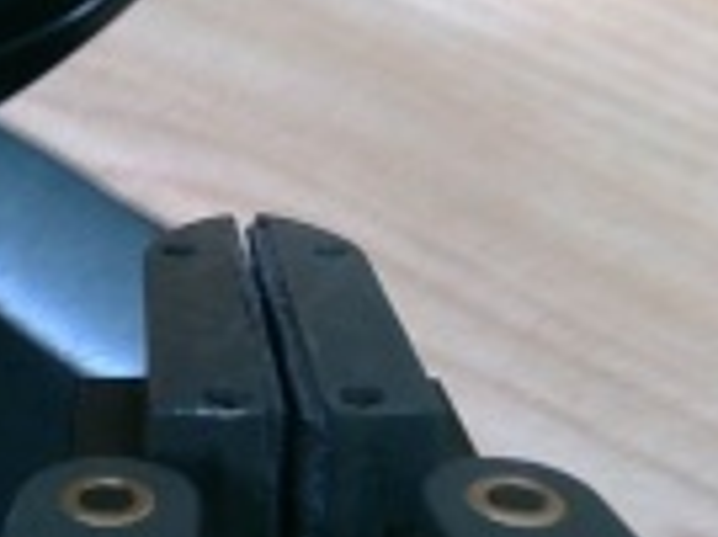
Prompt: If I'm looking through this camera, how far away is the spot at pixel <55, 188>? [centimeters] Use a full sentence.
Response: Relative to the camera, the spot at pixel <55, 188> sits at a depth of 14.7 centimeters.

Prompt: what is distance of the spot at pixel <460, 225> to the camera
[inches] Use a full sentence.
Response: The spot at pixel <460, 225> is at a depth of 6.3 inches.

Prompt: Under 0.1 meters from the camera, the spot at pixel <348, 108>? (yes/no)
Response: No

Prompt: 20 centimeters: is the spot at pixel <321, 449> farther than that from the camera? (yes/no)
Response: No

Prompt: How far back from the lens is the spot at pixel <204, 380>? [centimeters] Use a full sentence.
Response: Looking through the camera, the spot at pixel <204, 380> is about 6.7 centimeters away.

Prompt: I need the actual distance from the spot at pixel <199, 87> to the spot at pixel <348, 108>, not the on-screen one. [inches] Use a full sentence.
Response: The distance of the spot at pixel <199, 87> from the spot at pixel <348, 108> is about 0.9 inches.

